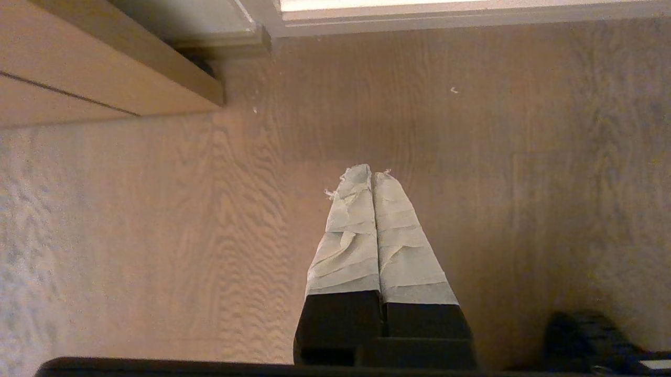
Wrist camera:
Prompt: depth from camera for the brown wooden floor at (157,235)
1. 64.7 cm
2. 36.2 cm
Response: 1.

Prompt: Depth to point (279,48), please.
1. 102.0 cm
2. 62.6 cm
Response: 2.

Prompt: How far does the camera sit from point (14,150)?
1. 15.2 cm
2. 136.0 cm
3. 31.5 cm
4. 65.4 cm
Response: 4.

